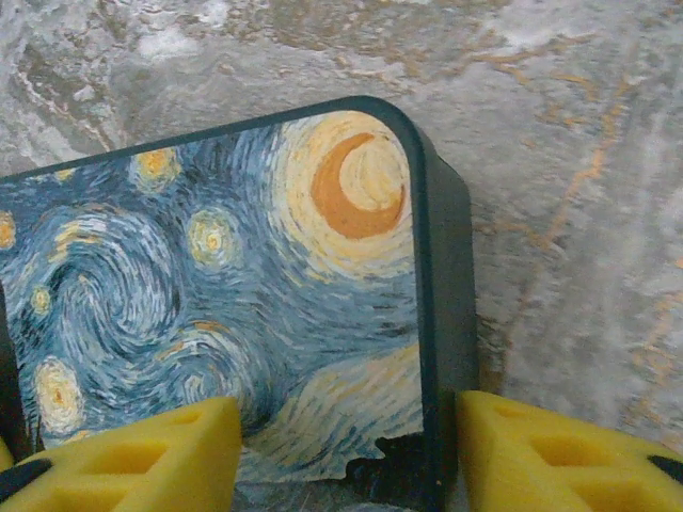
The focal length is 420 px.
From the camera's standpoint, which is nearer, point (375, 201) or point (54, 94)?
point (375, 201)

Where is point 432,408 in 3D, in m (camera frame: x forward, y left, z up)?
(0.082, -0.018, -0.030)

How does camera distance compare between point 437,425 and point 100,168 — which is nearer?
point 437,425

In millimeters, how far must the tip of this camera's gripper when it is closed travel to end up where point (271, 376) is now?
20

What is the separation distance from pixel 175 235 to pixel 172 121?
0.114m

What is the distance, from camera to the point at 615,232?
0.126 m

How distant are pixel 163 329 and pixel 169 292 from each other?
1.0cm

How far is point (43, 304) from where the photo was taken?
130mm

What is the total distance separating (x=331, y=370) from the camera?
91mm

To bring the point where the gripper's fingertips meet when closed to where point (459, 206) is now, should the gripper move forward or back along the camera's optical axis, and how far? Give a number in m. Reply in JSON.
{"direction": "forward", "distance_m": 0.026}

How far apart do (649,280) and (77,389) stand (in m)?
0.175

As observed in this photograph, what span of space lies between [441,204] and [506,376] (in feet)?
0.252

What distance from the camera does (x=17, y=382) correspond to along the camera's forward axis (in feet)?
0.447

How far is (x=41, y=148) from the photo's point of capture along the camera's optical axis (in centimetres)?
24.1

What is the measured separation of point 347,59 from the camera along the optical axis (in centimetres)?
16.0

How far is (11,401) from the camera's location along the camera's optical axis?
0.138 m

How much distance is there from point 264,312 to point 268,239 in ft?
0.056

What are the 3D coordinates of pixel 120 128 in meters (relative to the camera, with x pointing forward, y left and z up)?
(0.213, 0.115, 0.065)

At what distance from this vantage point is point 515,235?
0.137m

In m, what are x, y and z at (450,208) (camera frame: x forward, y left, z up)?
(0.106, -0.027, 0.012)

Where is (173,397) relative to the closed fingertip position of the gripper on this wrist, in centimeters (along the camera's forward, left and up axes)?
(1.7, 4.6, -0.2)

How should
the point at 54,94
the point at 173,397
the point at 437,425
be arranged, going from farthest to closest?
1. the point at 54,94
2. the point at 173,397
3. the point at 437,425

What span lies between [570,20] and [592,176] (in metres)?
0.049

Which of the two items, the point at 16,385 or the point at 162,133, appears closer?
the point at 16,385

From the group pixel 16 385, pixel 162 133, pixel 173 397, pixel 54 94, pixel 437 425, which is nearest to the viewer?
pixel 437 425

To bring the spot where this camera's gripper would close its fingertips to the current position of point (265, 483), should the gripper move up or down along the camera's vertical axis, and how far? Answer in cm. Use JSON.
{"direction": "down", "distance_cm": 1.9}

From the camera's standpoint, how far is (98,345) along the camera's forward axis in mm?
121
